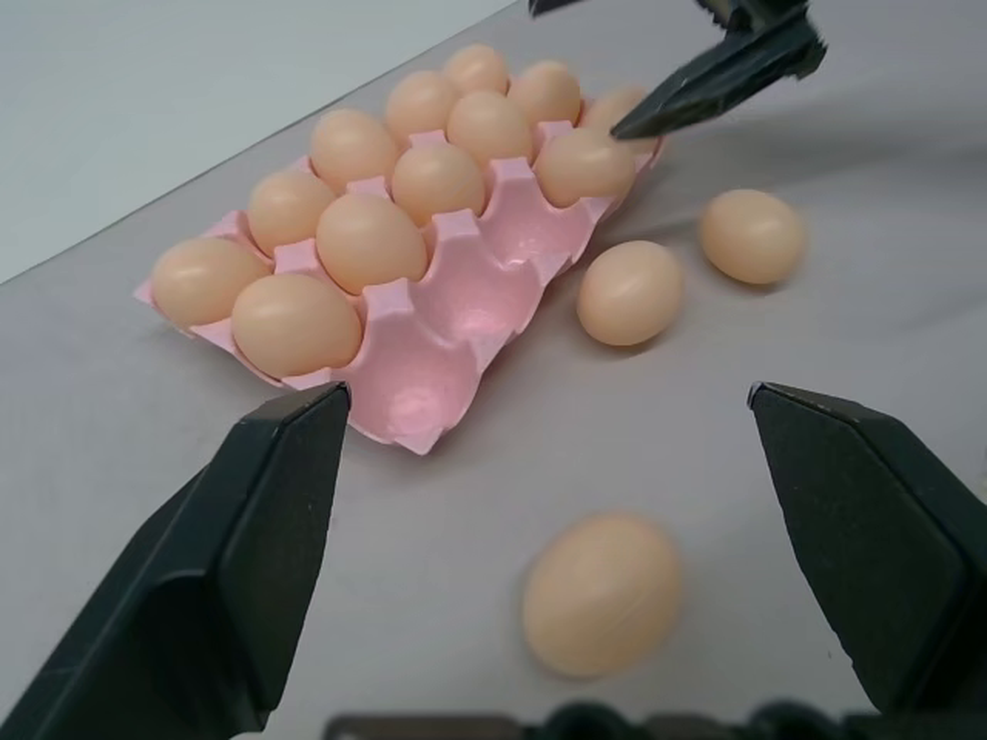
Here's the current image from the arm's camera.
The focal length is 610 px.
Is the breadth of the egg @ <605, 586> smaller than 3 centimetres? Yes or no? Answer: no
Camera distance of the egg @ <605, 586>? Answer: 0.143 metres
